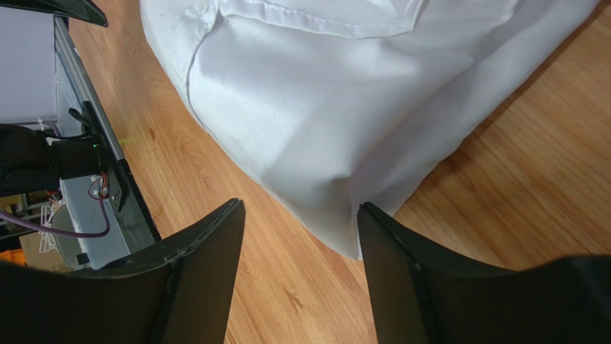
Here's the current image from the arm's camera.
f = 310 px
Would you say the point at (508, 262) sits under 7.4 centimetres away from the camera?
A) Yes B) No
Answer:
B
